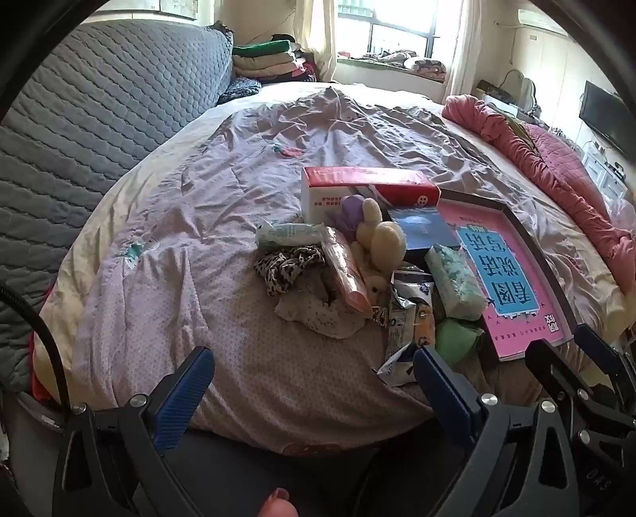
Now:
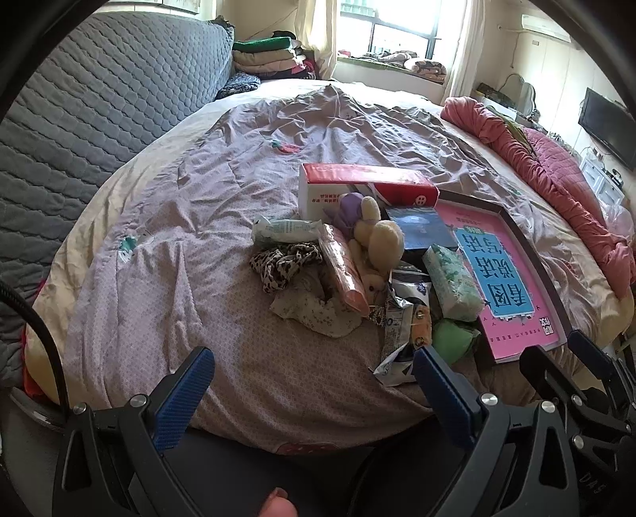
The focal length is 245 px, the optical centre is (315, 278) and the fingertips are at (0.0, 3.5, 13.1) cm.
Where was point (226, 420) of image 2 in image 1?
[232, 422]
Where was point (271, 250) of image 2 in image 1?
[274, 254]
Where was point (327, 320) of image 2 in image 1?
[331, 322]
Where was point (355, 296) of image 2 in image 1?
[357, 298]
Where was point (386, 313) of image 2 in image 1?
[390, 314]
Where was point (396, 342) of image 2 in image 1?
[399, 342]
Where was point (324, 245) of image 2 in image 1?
[326, 247]
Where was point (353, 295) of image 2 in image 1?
[356, 296]
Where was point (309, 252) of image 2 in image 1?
[312, 255]
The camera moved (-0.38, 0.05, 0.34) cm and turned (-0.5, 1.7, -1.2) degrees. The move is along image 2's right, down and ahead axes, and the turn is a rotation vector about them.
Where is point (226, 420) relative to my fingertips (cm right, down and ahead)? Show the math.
In image 1: (232, 422)
Lens distortion: too large to triangulate
Depth by eye: about 17.5 cm
Right of the camera: about -7.7 cm
Down from the camera: about 12.2 cm
Offset = (right, down, depth) - fingertips = (-7.7, 12.2, 17.5) - (0.0, 3.5, 13.1) = (-7.7, 8.7, 4.4) cm
Would the fingertips close on that exact spot? no
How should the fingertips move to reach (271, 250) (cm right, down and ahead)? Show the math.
In image 1: (274, 254)
Lens distortion: small
With the camera's turn undone = (274, 254) rotated by (0.5, -1.7, 1.2) degrees = (267, 251)
Shift in x = 267 - 271 = -4 px, too small to triangulate
Depth by eye: about 24.6 cm
Right of the camera = (x - centre x) * depth / focal length = (271 - 315) * 24.6 / 245 = -4.4 cm
Down from the camera = (y - centre y) * depth / focal length = (250 - 278) * 24.6 / 245 = -2.8 cm
Offset = (right, down, depth) - fingertips = (-4.4, -2.8, 24.6) - (0.0, 3.5, 13.1) = (-4.4, -6.3, 11.5) cm
Would the fingertips close on that exact spot? no
